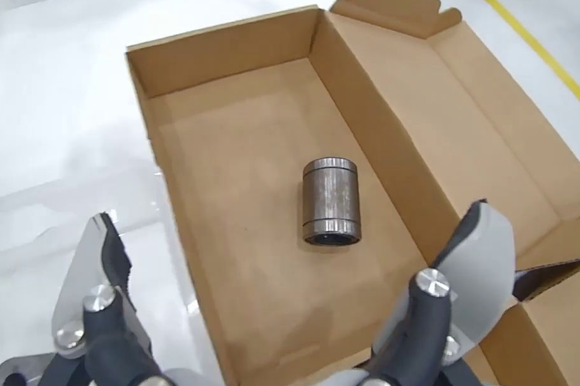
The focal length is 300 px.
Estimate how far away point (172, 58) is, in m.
0.309
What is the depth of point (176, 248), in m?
0.189
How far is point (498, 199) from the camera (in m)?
0.282
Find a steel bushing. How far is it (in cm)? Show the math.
Position in the image: (331, 199)
Opposite edges: (331, 156), (331, 246)
Span in pixels = 246 - 156 = 90 px
Actual span ≈ 8.1 cm
Depth = focal length · actual span / span in pixels = 300 · 8.1 / 90 = 27.0 cm
